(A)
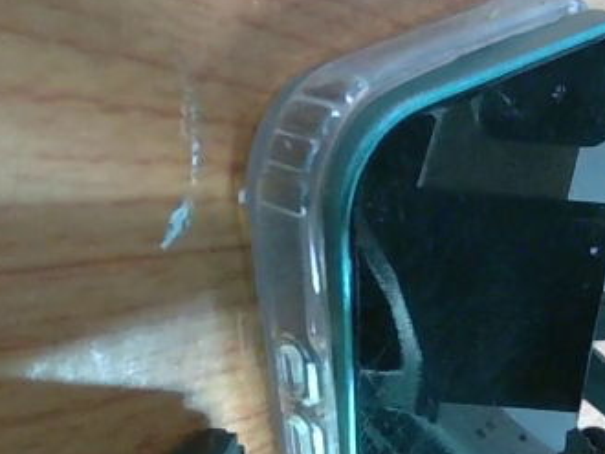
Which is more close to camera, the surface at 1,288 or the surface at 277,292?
surface at 1,288

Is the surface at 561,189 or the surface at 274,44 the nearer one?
surface at 274,44

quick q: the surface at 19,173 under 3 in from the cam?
Yep.

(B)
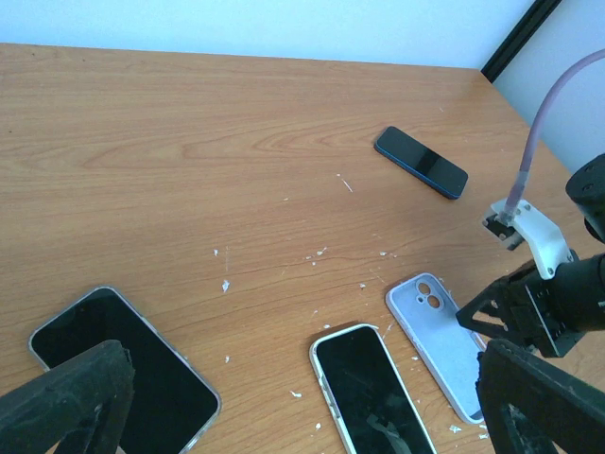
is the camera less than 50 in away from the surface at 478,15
Yep.

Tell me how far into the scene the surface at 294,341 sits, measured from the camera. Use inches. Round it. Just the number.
14

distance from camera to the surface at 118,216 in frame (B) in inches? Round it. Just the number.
15

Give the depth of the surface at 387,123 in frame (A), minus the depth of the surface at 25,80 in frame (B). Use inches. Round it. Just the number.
-14

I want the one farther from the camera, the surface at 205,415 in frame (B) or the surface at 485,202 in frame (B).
surface at 485,202 in frame (B)

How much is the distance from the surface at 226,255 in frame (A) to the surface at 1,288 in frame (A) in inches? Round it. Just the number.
1

